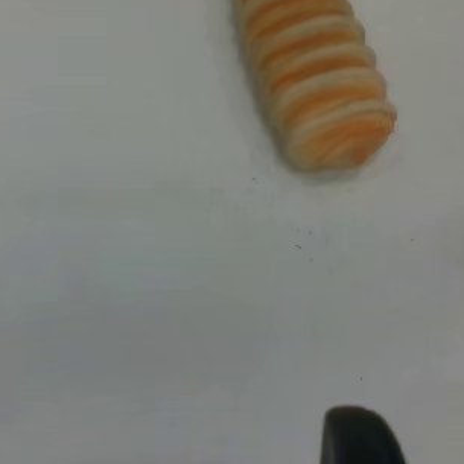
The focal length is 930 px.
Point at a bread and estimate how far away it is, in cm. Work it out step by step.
Position in the image: (318, 82)
Edges: (254, 76), (363, 35)
Apparent size = √((363 - 254)² + (76 - 35)²) = 116 px
Physical size ≈ 6.2 cm
Distance from the camera = focal length × physical size / apparent size = 930 × 6.2 / 116 = 49.7 cm
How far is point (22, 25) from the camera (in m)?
0.548
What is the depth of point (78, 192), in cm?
49.8
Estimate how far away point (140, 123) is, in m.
0.519
